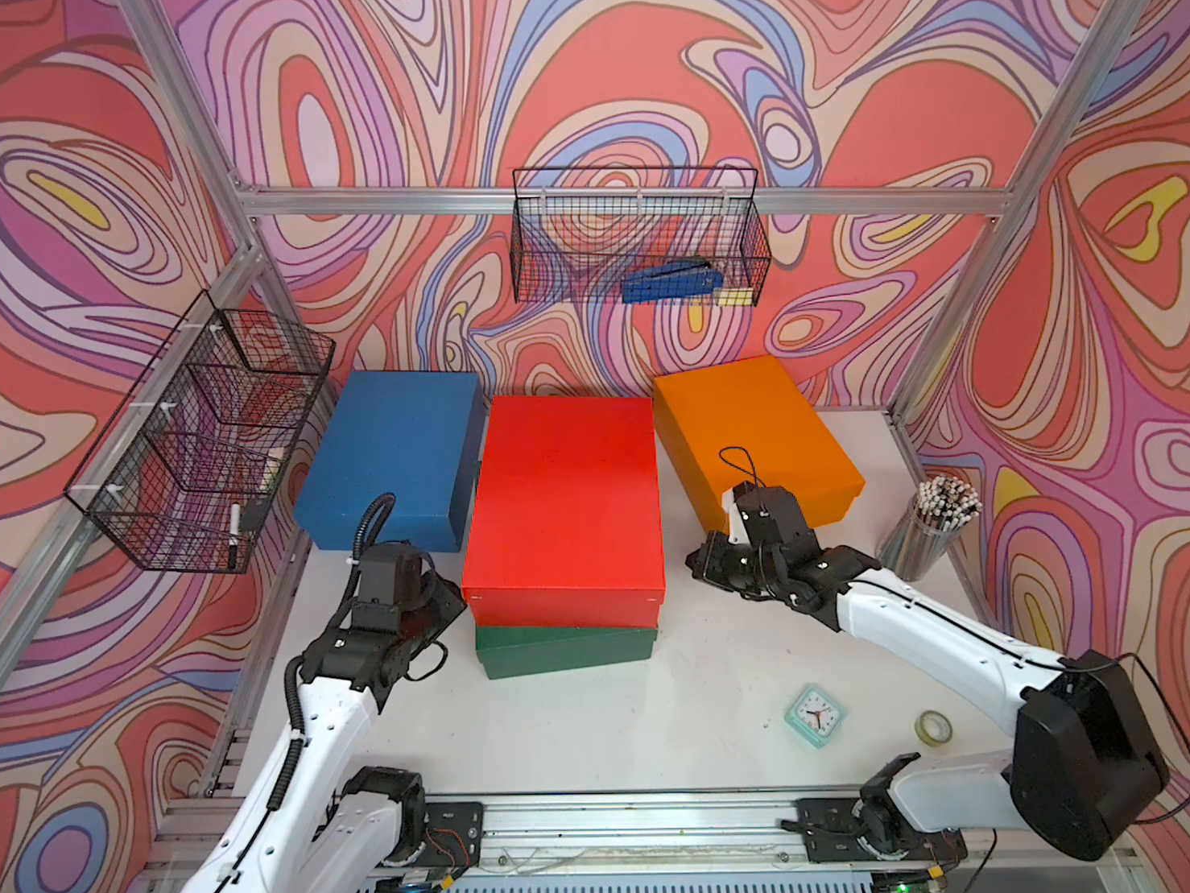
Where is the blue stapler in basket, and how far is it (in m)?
(686, 277), 0.878 m
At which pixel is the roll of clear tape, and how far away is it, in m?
(931, 729), 0.831 m
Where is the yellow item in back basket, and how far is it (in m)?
(727, 296), 0.859 m
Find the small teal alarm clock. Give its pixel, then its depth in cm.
(811, 714), 82.5 cm
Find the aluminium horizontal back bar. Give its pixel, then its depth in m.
(980, 203), 0.917 m
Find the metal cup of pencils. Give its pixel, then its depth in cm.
(943, 505), 85.5 cm
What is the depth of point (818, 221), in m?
0.97
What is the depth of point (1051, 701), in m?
0.43
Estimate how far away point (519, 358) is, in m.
1.17
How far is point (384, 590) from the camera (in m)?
0.60
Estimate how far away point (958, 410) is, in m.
1.08
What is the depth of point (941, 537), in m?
0.89
